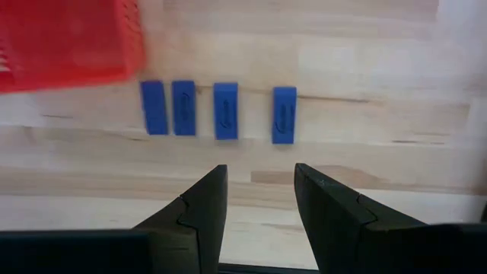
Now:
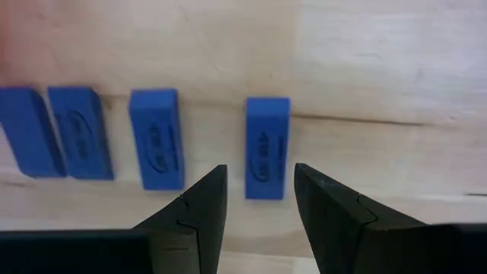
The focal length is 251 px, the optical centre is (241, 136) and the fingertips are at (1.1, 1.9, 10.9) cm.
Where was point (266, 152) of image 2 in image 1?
[284, 115]
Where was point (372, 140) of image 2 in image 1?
[339, 110]
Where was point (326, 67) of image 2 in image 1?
[313, 71]
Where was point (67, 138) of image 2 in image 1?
[177, 110]
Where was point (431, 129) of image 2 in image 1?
[369, 104]
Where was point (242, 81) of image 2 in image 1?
[271, 78]
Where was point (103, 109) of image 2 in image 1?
[196, 93]
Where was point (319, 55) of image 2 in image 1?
[310, 65]
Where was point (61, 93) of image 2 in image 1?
[179, 84]
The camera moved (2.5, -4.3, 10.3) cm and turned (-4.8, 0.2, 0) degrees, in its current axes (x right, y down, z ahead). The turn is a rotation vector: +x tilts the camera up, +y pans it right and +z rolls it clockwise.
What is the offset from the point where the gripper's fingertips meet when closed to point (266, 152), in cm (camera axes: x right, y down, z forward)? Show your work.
Same point in image 1: (284, 115)
Lens distortion: small
With the camera's turn undone = (284, 115) rotated by (4.8, -0.2, 0) degrees = (284, 94)
Parallax in y = 94 - 152 = -58 px
Pixels from centre = 94 - 136 = -42 px
Depth = (focal length * move down - pixels from centre * move ahead) / parallax = (251 * (-4.3) - (-42) * 10.3) / (-58) = (-1079.3 - (-432.6)) / (-58) = -646.7 / (-58) = 11.2 cm
Right of the camera = (x - centre x) * depth / focal length = (266 - 241) * 11.2 / 251 = 1.1 cm
Down from the camera = (y - centre y) * depth / focal length = (152 - 136) * 11.2 / 251 = 0.7 cm
Offset = (right, down, depth) - fingertips = (1.1, 0.7, 11.2) - (1.1, 1.9, 10.9) = (0.0, -1.2, 0.3) cm
Between the fingers? maybe
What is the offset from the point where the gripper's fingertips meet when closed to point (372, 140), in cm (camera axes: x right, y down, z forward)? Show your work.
Same point in image 1: (339, 110)
Lens distortion: small
With the camera's turn undone = (339, 110) rotated by (4.8, -0.2, 0) degrees = (339, 89)
Parallax in y = 89 - 140 = -51 px
Pixels from centre = 89 - 136 = -47 px
Depth = (focal length * move down - pixels from centre * move ahead) / parallax = (251 * (-4.3) - (-47) * 10.3) / (-51) = (-1079.3 - (-484.1)) / (-51) = -595.2 / (-51) = 11.7 cm
Right of the camera = (x - centre x) * depth / focal length = (372 - 241) * 11.7 / 251 = 6.1 cm
Down from the camera = (y - centre y) * depth / focal length = (140 - 136) * 11.7 / 251 = 0.2 cm
Offset = (right, down, depth) - fingertips = (6.1, 0.2, 11.7) - (1.1, 1.9, 10.9) = (5.0, -1.7, 0.8) cm
Between the fingers? no
